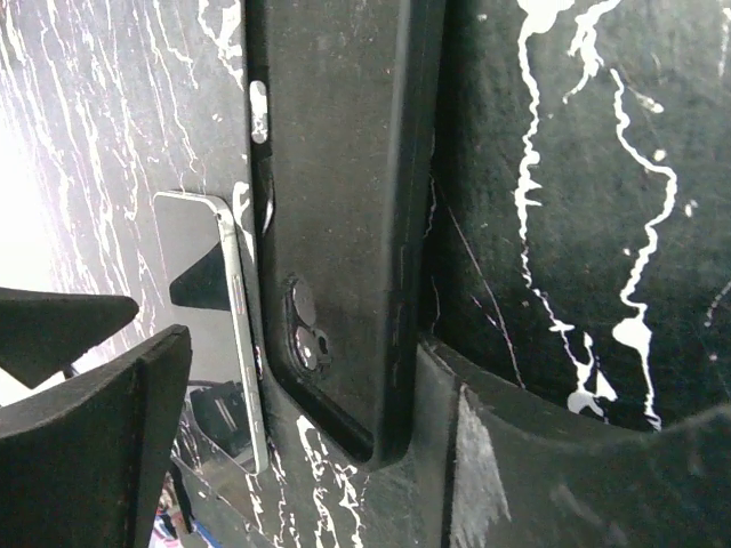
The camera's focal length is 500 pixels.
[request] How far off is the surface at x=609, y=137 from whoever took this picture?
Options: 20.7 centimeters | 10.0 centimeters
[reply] 10.0 centimeters
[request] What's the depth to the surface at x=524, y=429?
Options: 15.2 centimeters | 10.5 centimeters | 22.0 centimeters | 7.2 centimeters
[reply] 7.2 centimeters
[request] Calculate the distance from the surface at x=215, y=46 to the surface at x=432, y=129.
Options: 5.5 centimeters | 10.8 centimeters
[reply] 10.8 centimeters
